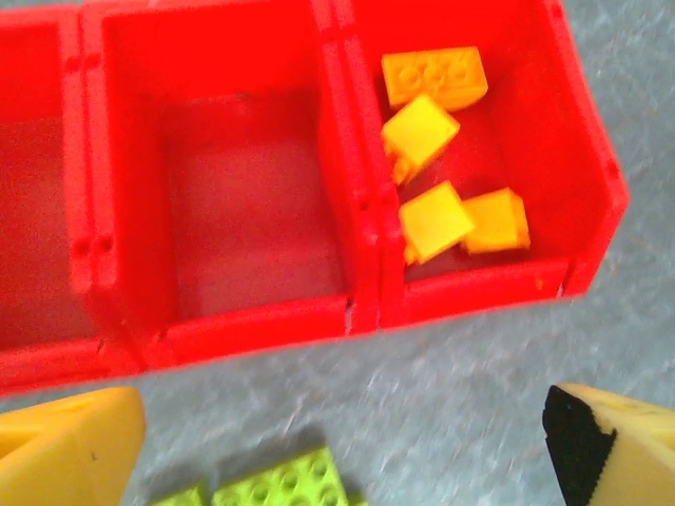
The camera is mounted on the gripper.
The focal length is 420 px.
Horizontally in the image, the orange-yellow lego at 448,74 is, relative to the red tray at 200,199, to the right.
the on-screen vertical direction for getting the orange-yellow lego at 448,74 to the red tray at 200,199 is down
